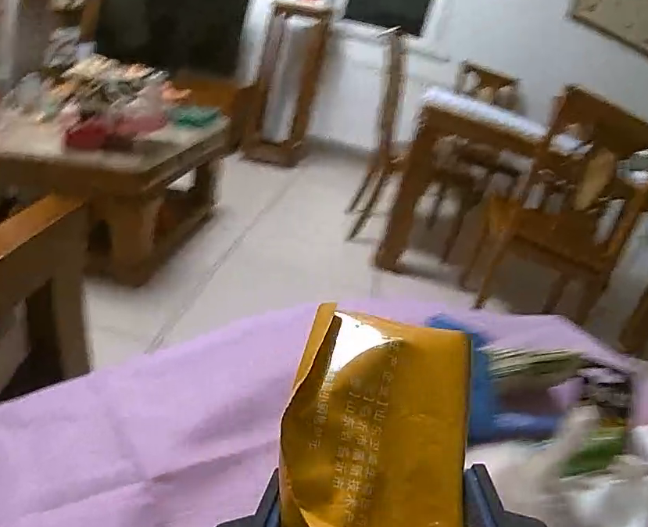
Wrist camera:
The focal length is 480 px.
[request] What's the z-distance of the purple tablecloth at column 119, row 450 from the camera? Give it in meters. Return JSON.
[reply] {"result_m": 0.21}
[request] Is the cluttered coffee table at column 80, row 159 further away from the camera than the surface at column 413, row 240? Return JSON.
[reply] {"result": false}
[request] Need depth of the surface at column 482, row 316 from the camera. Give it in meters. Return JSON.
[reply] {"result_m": 0.41}
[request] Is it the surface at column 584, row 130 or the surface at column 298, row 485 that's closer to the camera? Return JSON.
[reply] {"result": "surface at column 298, row 485"}
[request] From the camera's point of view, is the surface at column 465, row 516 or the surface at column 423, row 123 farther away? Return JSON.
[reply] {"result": "surface at column 423, row 123"}
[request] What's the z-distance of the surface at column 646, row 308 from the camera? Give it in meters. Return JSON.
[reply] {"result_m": 1.94}
